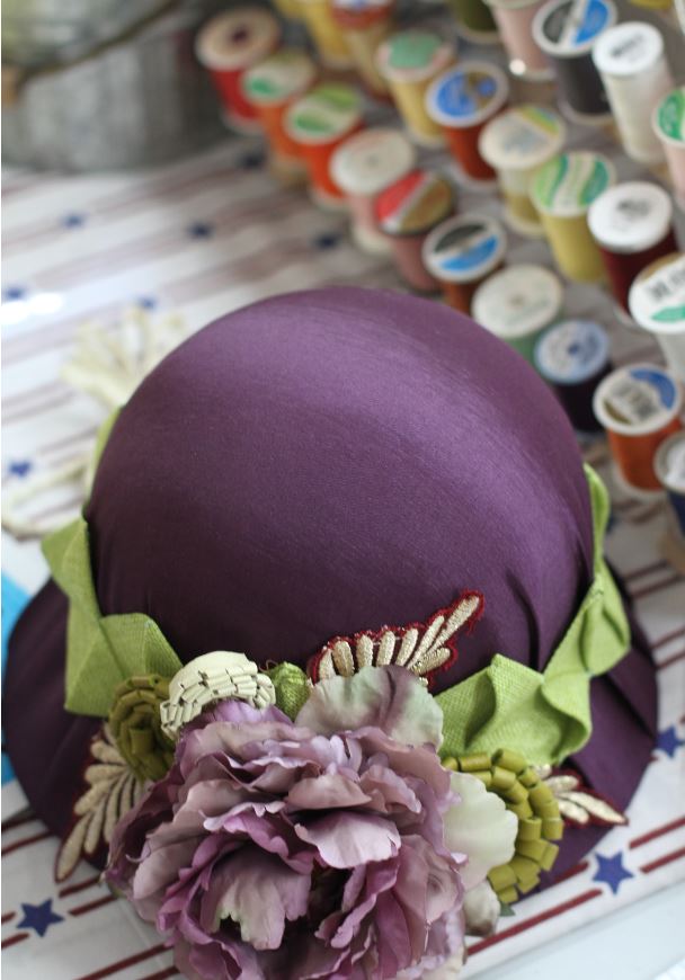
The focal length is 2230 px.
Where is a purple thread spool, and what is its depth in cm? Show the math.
Position in the image: (575, 367)
Edges: (568, 320), (584, 431)
Apparent span = √((584 − 568)² + (431 − 320)²) = 112 px
True span ≈ 3.7 cm
Distance = focal length × true span / apparent span = 2230 × 3.7 / 112 = 73.7 cm
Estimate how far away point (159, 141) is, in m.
0.867
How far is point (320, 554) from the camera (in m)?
0.582
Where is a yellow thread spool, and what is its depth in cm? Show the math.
Position in the image: (571, 210)
Edges: (570, 153), (576, 282)
Apparent span = √((576 − 570)² + (282 − 153)²) = 129 px
True span ≈ 4.2 cm
Distance = focal length × true span / apparent span = 2230 × 4.2 / 129 = 72.6 cm
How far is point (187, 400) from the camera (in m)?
0.611
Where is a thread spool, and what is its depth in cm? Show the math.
Position in the image: (634, 85)
Edges: (626, 23), (643, 162)
Apparent span = √((643 − 626)² + (162 − 23)²) = 140 px
True span ≈ 4.3 cm
Distance = focal length × true span / apparent span = 2230 × 4.3 / 140 = 68.5 cm
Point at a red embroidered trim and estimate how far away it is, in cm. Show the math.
Position in the image: (403, 632)
Edges: (309, 664), (480, 616)
Apparent span = √((480 − 309)² + (664 − 616)²) = 178 px
True span ≈ 4.6 cm
Distance = focal length × true span / apparent span = 2230 × 4.6 / 178 = 57.6 cm
